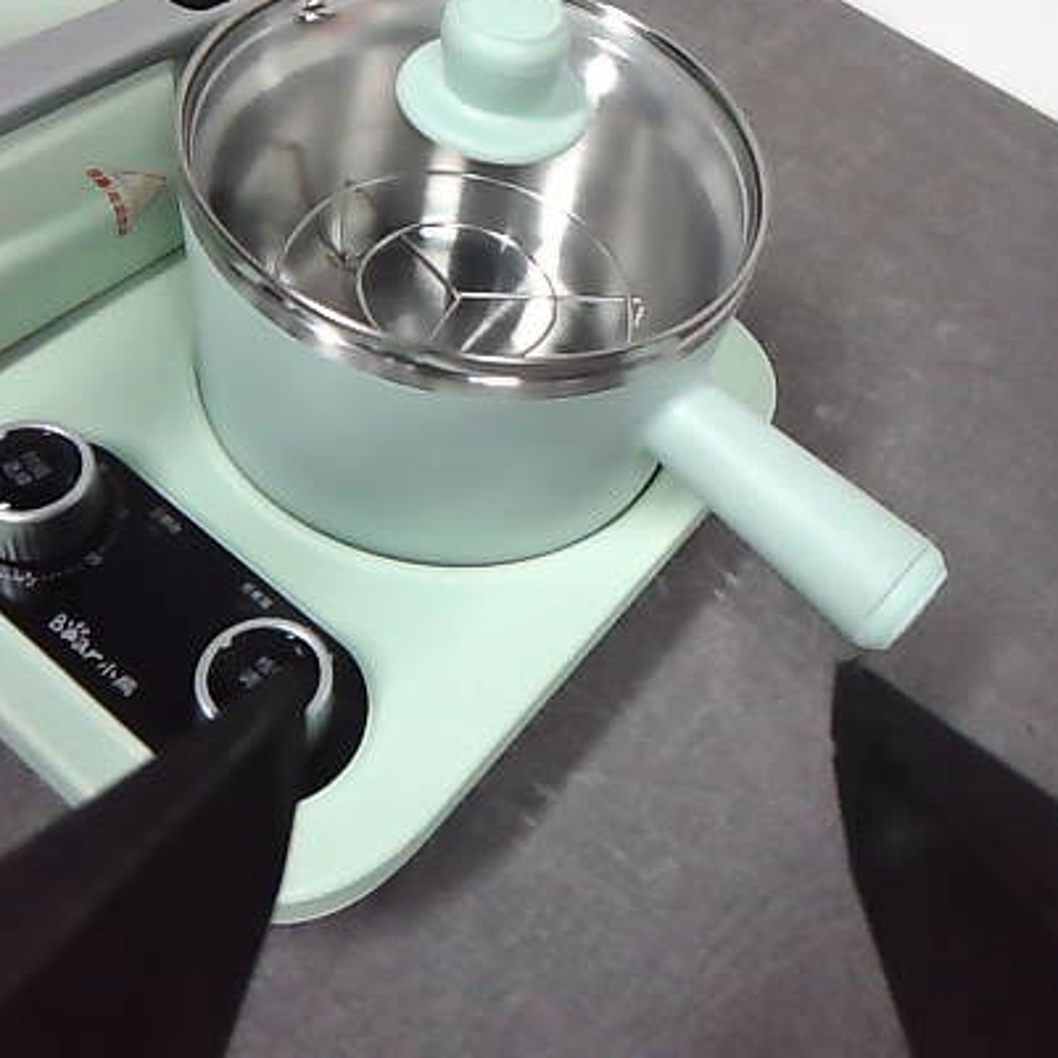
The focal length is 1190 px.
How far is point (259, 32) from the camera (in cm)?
33.0
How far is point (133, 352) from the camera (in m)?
0.362
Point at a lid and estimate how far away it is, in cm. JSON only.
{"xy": [507, 225], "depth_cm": 37.8}
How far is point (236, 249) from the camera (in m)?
0.277
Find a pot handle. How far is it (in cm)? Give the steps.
Position in the image: (858, 563)
Edges: (682, 394), (916, 616)
Apparent size = sqrt((916 - 682)^2 + (616 - 394)^2) = 323 px
Real size ≈ 8.0 cm
Depth = focal length * real size / apparent size = 1190 * 8.0 / 323 = 29.5 cm
